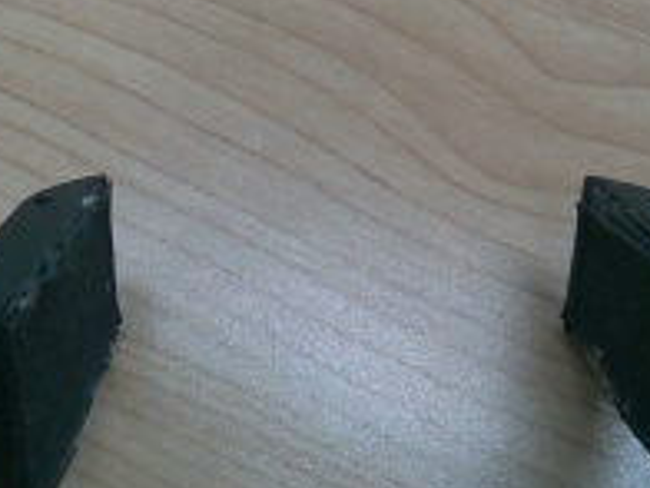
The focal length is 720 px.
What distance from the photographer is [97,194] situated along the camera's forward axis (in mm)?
85

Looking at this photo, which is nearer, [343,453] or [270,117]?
[343,453]

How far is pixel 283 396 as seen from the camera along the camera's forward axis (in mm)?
105

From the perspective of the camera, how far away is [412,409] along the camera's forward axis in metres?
0.105

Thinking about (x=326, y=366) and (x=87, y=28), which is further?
(x=87, y=28)

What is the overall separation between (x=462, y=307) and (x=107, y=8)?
0.085 metres

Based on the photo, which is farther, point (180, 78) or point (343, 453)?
point (180, 78)

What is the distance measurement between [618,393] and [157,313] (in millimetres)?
63

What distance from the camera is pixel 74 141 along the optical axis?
120 mm

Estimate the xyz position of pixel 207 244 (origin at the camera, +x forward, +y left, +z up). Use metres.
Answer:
(0.114, 0.019, 0.000)

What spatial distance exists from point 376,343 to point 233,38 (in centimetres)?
6.2

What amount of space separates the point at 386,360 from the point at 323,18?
6.6cm

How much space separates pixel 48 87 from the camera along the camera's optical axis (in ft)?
0.407

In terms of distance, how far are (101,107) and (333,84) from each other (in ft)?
0.135

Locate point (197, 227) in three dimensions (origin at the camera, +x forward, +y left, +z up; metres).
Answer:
(0.115, 0.021, 0.003)

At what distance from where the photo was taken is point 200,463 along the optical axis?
10.1 centimetres

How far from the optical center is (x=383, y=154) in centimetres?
12.2

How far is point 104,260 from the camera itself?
0.086 metres

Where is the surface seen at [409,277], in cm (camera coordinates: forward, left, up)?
(11.4, -1.3, -0.5)

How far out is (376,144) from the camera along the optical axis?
12.3 centimetres

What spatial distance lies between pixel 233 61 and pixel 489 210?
2.05 inches
